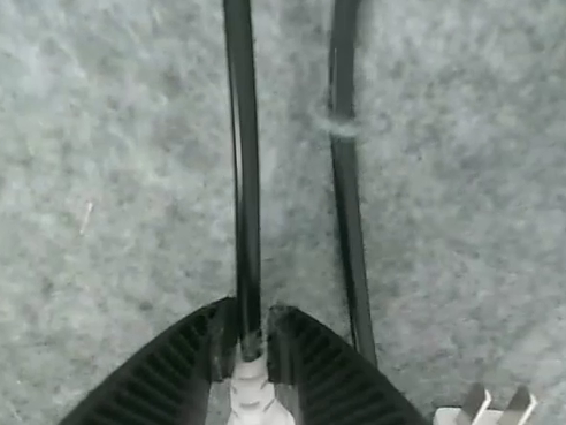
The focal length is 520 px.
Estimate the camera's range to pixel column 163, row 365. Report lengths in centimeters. approximately 10.0 centimeters
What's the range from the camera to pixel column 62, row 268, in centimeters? approximately 12.1 centimeters
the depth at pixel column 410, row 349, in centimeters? approximately 13.5 centimeters
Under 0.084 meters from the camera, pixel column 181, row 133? no
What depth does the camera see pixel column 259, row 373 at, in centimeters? approximately 12.0 centimeters
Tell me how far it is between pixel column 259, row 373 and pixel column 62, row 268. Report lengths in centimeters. approximately 5.2 centimeters
